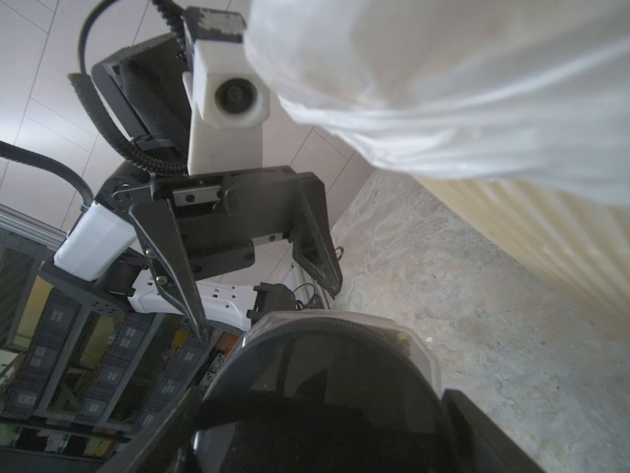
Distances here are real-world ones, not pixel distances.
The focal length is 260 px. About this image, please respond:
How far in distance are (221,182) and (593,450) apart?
1.069 ft

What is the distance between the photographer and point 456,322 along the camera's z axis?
0.312 m

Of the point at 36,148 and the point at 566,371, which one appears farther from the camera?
the point at 36,148

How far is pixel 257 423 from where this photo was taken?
0.094 metres

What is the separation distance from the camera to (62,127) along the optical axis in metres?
0.603

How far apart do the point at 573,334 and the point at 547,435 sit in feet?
0.266

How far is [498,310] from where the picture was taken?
0.919 feet

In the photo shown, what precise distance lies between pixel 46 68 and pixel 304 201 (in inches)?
27.79

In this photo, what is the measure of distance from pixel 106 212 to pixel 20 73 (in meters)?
0.544

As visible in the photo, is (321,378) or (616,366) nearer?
(321,378)

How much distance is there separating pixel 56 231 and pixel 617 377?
1003mm

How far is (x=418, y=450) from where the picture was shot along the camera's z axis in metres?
0.085

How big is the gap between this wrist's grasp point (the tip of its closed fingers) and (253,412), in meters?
0.026

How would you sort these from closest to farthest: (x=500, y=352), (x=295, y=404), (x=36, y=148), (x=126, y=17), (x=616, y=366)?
(x=295, y=404) → (x=616, y=366) → (x=500, y=352) → (x=126, y=17) → (x=36, y=148)

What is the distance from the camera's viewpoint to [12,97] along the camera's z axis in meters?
0.569

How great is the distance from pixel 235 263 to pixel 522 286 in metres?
0.291

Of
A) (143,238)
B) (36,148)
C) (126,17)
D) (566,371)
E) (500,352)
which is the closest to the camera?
(143,238)

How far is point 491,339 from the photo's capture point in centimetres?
27.1

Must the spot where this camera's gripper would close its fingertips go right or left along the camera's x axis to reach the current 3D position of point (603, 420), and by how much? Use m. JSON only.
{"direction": "right", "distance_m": 0.211}

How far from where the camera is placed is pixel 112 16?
1.813 feet

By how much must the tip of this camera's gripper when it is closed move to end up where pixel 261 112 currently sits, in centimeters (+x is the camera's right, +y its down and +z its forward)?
(-3.5, -12.5, 7.3)

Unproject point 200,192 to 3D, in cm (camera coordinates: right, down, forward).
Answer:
(-8.0, -2.8, 18.9)

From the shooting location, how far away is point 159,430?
6.6cm

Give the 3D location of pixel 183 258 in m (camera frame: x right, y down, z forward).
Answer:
(-0.080, 0.013, 0.164)

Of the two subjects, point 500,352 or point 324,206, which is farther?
point 500,352

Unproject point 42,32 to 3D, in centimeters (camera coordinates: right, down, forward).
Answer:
(-52.5, -36.6, 54.4)

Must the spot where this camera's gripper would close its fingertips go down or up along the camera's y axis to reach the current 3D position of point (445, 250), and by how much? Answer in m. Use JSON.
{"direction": "up", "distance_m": 0.036}
